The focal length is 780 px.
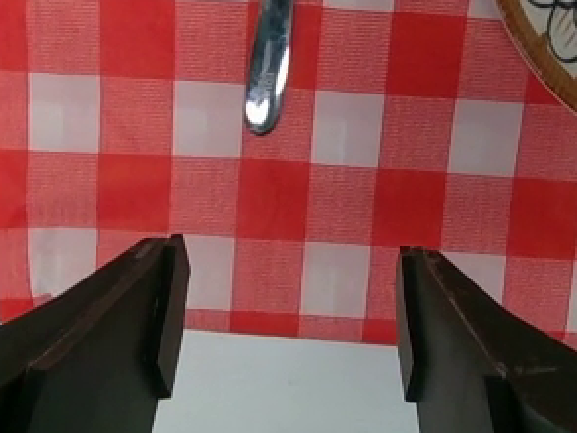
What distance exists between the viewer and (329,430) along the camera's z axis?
0.376m

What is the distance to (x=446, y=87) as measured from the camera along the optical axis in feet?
1.009

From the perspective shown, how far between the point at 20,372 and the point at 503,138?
0.855 feet

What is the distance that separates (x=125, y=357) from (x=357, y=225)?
8.34 inches

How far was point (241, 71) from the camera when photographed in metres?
0.308

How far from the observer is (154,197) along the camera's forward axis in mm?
322

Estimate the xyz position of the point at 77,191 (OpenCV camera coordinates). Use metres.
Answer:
(-0.086, -0.010, 0.320)

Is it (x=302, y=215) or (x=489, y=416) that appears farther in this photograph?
(x=302, y=215)

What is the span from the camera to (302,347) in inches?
14.13

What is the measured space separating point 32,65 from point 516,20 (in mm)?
186

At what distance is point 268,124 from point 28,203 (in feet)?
0.339

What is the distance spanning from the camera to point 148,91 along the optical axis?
0.310 metres

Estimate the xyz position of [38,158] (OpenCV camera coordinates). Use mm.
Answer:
(-101, -24, 316)

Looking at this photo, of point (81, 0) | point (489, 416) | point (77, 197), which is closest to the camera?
point (489, 416)

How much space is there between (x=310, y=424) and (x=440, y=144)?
0.494ft

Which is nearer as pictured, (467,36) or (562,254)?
(467,36)

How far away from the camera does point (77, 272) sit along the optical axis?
328 mm

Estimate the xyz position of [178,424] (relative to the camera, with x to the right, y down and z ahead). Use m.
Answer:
(-0.052, 0.098, 0.375)

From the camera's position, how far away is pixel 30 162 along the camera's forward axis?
316mm

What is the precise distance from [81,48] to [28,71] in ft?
0.076

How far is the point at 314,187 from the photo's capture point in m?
0.322

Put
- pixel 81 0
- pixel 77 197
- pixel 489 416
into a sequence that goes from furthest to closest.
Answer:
pixel 77 197
pixel 81 0
pixel 489 416

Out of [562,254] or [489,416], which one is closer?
[489,416]
